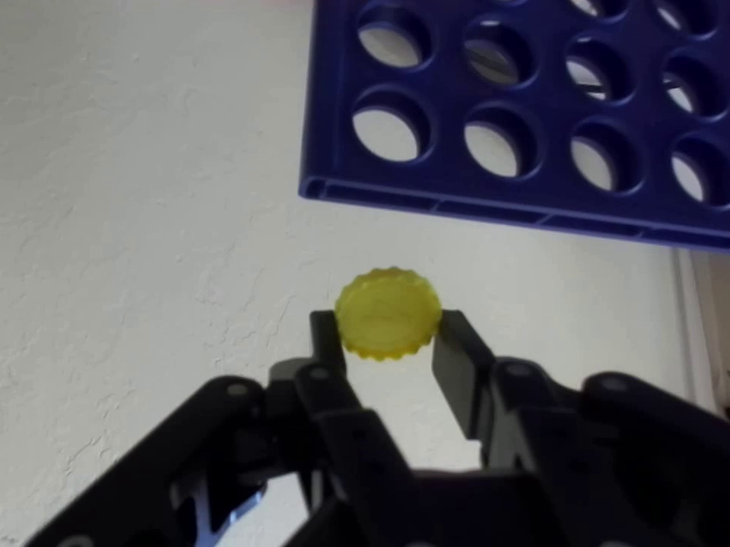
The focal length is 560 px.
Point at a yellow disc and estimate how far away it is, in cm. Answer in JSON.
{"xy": [388, 305], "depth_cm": 16.5}
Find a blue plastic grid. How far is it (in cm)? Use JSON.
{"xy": [709, 55], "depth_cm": 19.0}
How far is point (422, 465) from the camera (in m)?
0.427
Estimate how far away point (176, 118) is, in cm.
31.1
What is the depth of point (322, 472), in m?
0.103
